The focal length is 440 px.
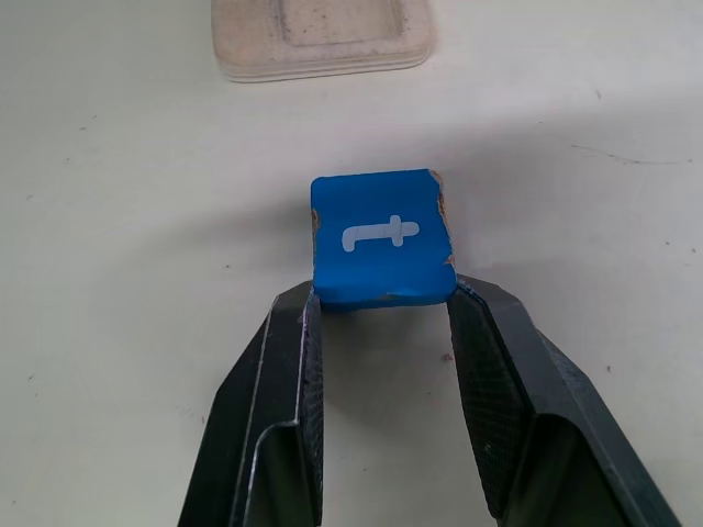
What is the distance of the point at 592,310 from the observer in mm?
108

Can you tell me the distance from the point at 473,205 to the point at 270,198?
0.054 metres

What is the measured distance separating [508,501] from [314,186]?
0.074 metres

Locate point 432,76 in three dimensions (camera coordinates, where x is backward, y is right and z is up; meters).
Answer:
(-0.126, 0.025, 0.054)

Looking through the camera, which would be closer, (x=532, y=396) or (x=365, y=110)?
(x=532, y=396)

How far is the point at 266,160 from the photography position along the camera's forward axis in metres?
0.118

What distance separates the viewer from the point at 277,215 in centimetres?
11.3

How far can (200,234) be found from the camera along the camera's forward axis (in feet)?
0.364

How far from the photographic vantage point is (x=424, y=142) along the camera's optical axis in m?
0.121

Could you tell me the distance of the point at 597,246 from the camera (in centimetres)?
11.4

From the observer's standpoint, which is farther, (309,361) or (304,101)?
(304,101)

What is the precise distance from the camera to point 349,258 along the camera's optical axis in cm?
9.4

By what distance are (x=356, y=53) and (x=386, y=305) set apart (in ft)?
0.253

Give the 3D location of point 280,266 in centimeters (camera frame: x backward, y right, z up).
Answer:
(-11.0, -1.6, -0.1)

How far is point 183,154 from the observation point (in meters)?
0.118

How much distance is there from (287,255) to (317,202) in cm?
1.8

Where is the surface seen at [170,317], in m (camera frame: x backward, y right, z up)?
(-0.106, -0.043, -0.014)

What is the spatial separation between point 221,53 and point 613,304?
0.413 ft

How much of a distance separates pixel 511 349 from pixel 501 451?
0.052 feet

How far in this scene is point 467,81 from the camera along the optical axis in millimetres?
125
